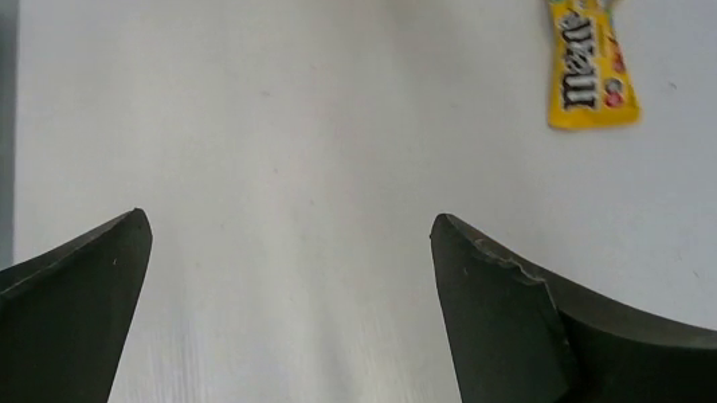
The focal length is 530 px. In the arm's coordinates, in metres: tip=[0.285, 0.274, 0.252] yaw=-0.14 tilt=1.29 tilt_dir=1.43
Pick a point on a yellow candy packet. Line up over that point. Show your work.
Yellow candy packet: pixel (594, 93)
Spot straight below the gripper: (300, 322)
Error right in the image ~ 0.222 m
Error up in the image ~ 0.167 m
Image right, in the arm's axes = (cos(yaw), sin(yaw)) = (cos(-0.14), sin(-0.14)) = (0.990, -0.140)
Image up, in the arm's axes = (-sin(yaw), cos(yaw)) = (0.140, 0.990)
Move = error right * image right + error up * image up = 0.222 * (0.990, -0.140) + 0.167 * (0.140, 0.990) = (0.243, 0.134) m
Target = tip + move = (0.285, 0.274) + (0.243, 0.134) = (0.528, 0.408) m
Length of the move = sqrt(0.243**2 + 0.134**2) = 0.277 m
Lined up before moving (within 0.02 m)? 0.277 >= 0.02, so no
